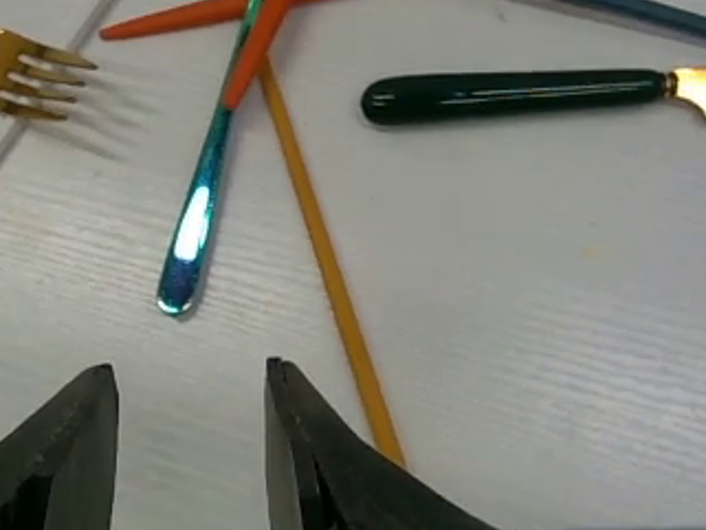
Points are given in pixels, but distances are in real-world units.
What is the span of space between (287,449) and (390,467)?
0.044 feet

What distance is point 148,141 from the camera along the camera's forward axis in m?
0.268

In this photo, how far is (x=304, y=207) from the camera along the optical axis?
259 millimetres

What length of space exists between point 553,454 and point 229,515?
91 mm

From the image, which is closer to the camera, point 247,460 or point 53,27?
point 247,460

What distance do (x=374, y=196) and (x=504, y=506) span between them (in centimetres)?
9.4

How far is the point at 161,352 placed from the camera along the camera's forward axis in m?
0.256

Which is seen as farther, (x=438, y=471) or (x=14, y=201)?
(x=14, y=201)

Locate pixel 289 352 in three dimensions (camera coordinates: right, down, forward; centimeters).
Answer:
(-1.9, 2.6, 25.4)

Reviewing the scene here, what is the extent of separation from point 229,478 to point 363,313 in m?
0.061

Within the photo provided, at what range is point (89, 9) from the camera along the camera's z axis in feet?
0.906

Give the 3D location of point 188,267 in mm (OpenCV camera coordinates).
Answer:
(-49, 1, 255)

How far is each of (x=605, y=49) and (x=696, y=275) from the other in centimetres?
7.0

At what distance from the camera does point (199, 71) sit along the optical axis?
272mm

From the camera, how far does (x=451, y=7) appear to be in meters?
0.271

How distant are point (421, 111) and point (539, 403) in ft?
0.293

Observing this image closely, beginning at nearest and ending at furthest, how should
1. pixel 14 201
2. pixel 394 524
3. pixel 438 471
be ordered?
1. pixel 394 524
2. pixel 438 471
3. pixel 14 201

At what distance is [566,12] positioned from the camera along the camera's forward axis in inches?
10.59

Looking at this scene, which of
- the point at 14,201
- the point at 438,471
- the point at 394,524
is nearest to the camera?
the point at 394,524

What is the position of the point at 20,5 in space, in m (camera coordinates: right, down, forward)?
(-0.112, -0.088, 0.280)

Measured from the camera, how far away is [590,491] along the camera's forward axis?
0.797 ft

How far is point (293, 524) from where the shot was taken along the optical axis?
0.096 m
